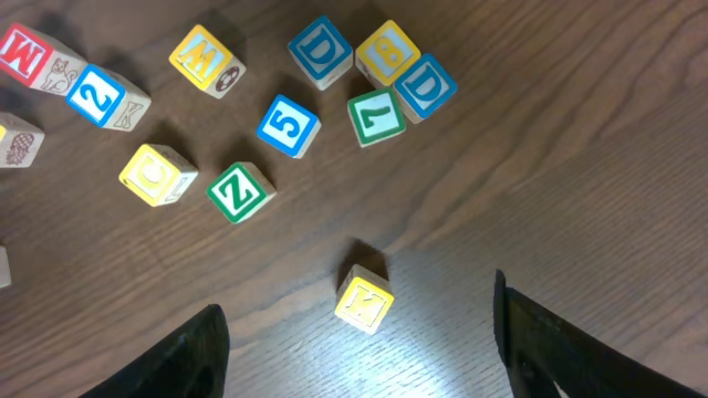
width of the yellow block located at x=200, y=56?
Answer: Maybe 30 mm.
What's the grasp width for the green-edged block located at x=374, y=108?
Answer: 31 mm, roughly.
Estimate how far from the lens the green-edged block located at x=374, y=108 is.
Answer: Close to 227 mm.
